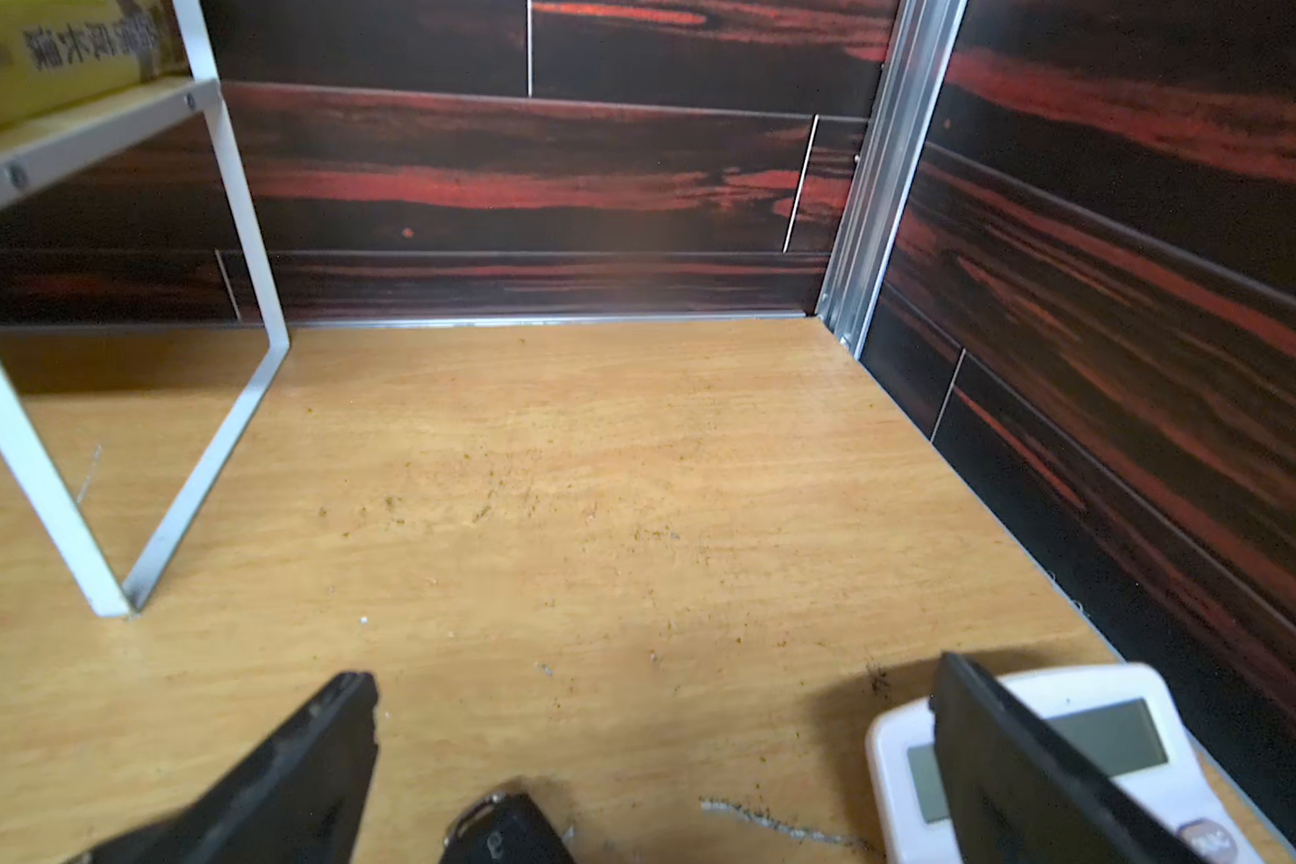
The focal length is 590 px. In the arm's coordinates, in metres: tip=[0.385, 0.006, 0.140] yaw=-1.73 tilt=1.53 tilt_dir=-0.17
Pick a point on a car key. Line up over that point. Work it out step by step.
Car key: at (504, 854)
Where the gripper would land: below the image
Error right in the image ≈ -0.032 m
Error up in the image ≈ 0.026 m
Image right, in the arm's axes = (cos(yaw), sin(yaw)) = (cos(-1.73), sin(-1.73)) = (-0.159, -0.987)
Image up, in the arm's axes = (-sin(yaw), cos(yaw)) = (0.987, -0.159)
Move = error right × image right + error up × image up = -0.032 × (-0.159, -0.987) + 0.026 × (0.987, -0.159) = (0.031, 0.027) m
Target = tip + move = (0.385, 0.006) + (0.031, 0.027) = (0.416, 0.033) m
Distance to move = √(0.031² + 0.027²) = 0.041 m
Already lined up (within 0.02 m)? 0.041 ≥ 0.02, so no
